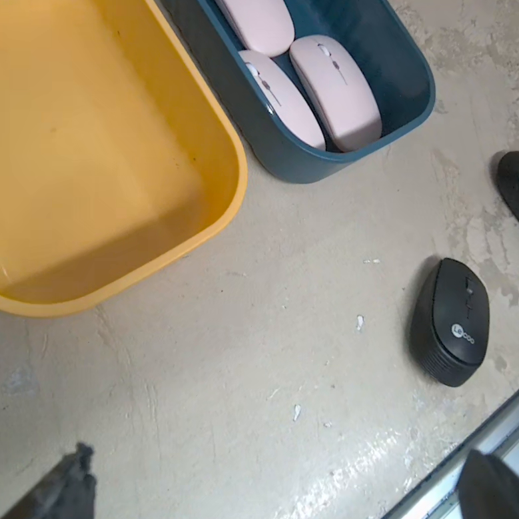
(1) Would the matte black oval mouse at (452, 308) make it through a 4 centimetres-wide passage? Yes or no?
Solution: No
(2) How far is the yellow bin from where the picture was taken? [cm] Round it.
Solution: Roughly 29 centimetres
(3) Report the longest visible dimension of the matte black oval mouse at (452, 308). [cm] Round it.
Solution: Roughly 9 centimetres
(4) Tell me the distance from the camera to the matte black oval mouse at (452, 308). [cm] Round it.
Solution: Roughly 34 centimetres
